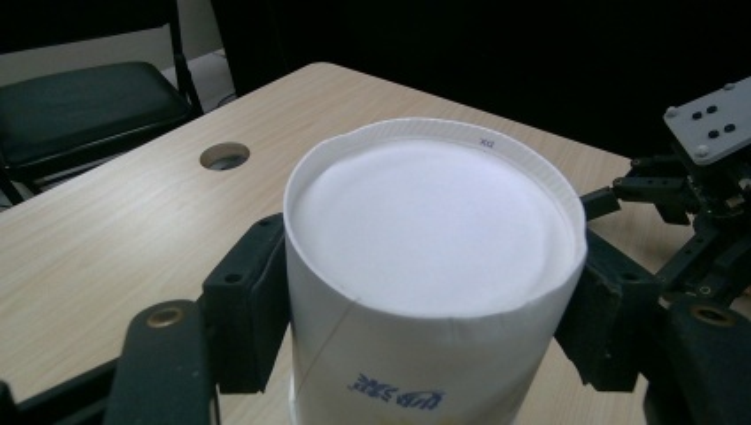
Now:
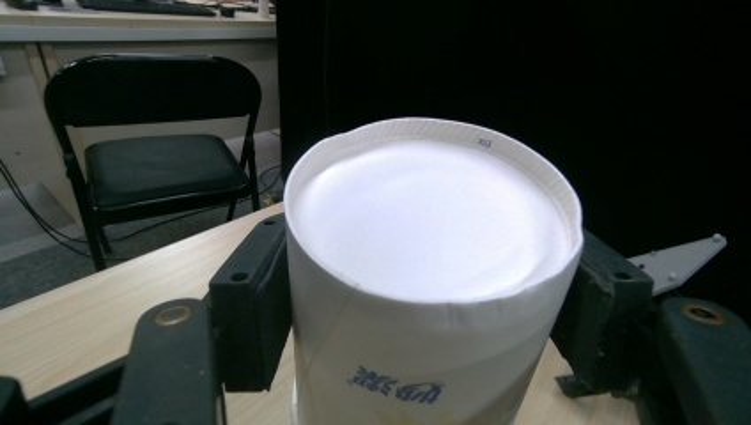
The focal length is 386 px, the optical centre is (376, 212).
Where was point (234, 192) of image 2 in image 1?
[177, 122]
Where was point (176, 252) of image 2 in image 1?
[55, 199]
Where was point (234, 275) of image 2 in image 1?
on the gripper
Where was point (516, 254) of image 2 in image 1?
moved
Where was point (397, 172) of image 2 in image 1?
moved
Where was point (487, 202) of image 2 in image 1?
moved
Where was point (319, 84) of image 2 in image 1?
out of view
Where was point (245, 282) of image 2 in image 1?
on the gripper
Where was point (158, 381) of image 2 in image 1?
on the gripper
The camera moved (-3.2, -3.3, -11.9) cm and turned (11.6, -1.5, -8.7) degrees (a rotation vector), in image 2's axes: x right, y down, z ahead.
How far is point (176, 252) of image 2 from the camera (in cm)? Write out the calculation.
In image 1: (55, 199)
Lens distortion: small
Without the rotation = (55, 199) rotated by (-11.6, 1.5, 8.7) degrees = (71, 230)
Shift in x = 71 - 176 = -105 px
Pixels from centre = 71 - 376 = -305 px
Depth = (focal length * move right - pixels from centre * move ahead) / shift = (386 * (-3.2) - (-305) * (-11.9)) / (-105) = (-1235.2 - 3629.5) / (-105) = -4864.7 / (-105) = 46.3 cm
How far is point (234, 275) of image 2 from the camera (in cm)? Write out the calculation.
In image 1: it moves with the camera, so can't triangulate
Estimated depth ~ 7.2 cm
